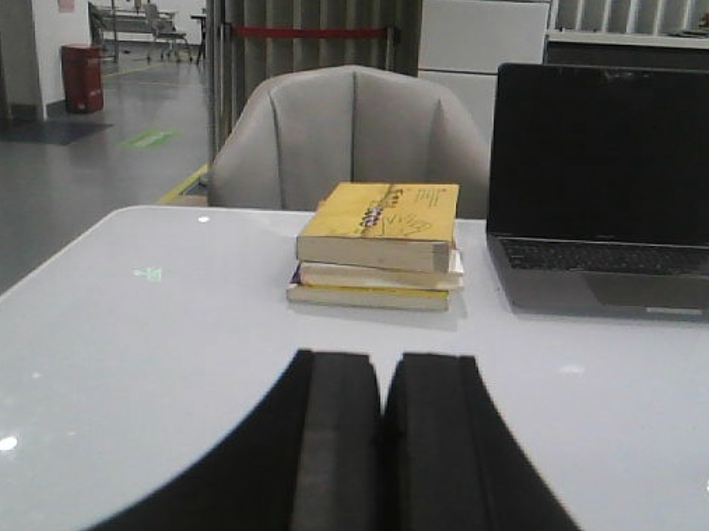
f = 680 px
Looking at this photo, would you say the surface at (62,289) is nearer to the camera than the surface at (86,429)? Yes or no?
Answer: no
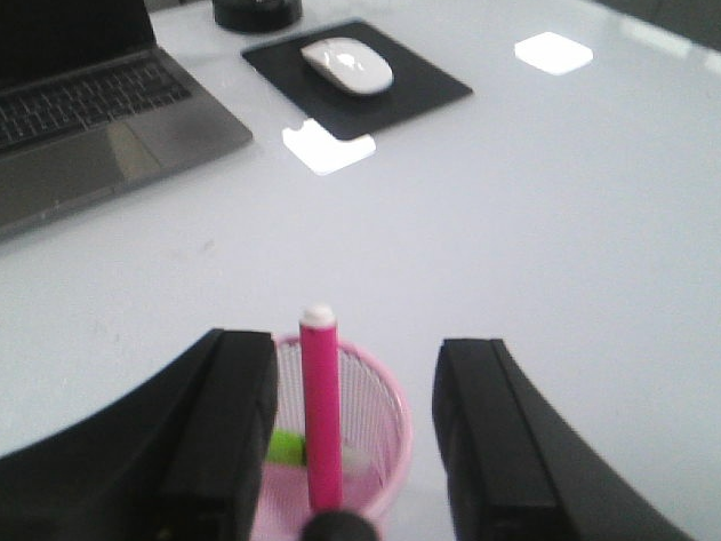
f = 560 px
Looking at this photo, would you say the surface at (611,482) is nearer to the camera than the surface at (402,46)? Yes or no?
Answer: yes
